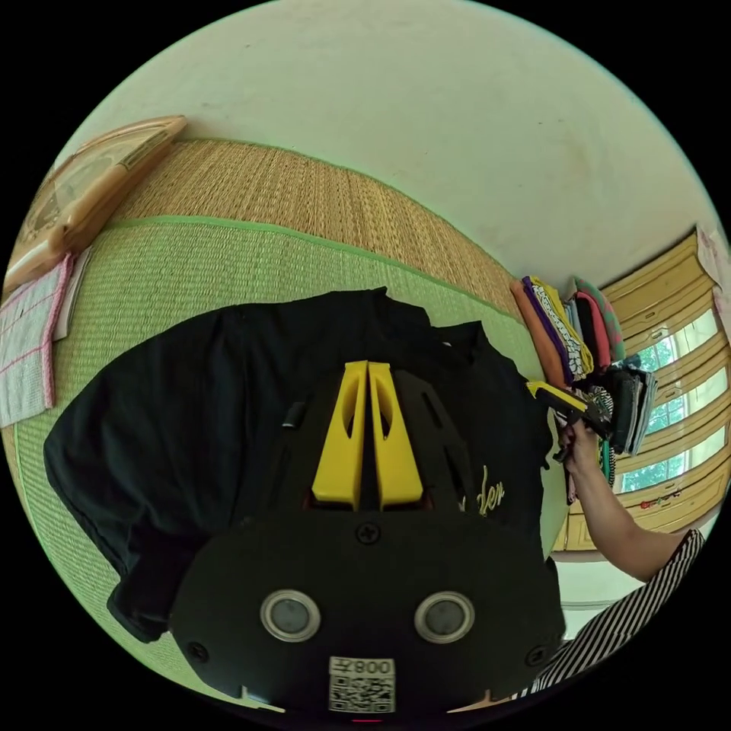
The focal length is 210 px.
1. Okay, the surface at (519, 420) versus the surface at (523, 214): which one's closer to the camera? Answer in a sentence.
Between the surface at (523, 214) and the surface at (519, 420), the nearer to the camera turns out to be the surface at (519, 420).
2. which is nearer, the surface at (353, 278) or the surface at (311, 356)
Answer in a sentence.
In this photo, of the surface at (353, 278) and the surface at (311, 356), the one closer to the camera is the surface at (311, 356).
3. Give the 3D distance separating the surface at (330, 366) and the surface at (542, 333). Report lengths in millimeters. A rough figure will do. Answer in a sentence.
Measured point to point, the surface at (330, 366) and the surface at (542, 333) are 1038 mm apart.
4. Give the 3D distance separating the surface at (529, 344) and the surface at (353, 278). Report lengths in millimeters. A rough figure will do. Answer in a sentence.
In the real scene, the surface at (529, 344) and the surface at (353, 278) are separated by 885 mm, point to point.
